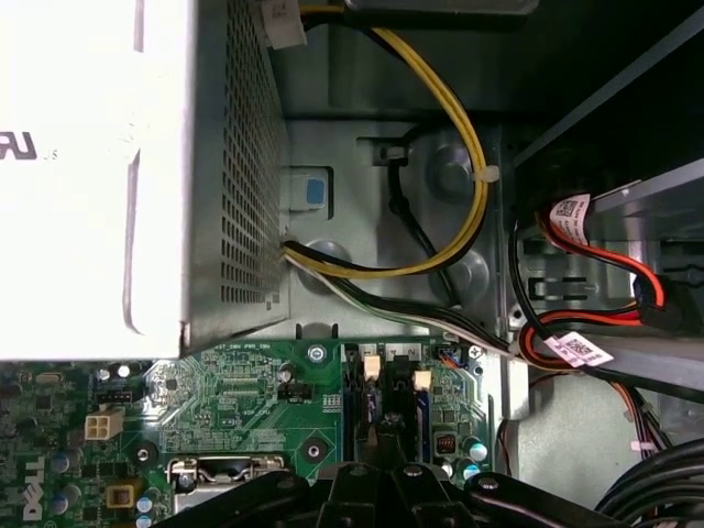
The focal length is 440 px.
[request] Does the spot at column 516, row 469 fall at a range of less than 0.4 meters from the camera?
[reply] yes
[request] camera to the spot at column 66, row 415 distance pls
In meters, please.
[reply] 0.191 meters
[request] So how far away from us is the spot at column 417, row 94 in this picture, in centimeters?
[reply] 18.9 centimeters
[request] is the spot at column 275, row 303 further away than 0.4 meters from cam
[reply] no
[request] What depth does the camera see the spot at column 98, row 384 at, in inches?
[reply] 7.6 inches
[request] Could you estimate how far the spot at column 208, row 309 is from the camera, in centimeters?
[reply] 6.9 centimeters
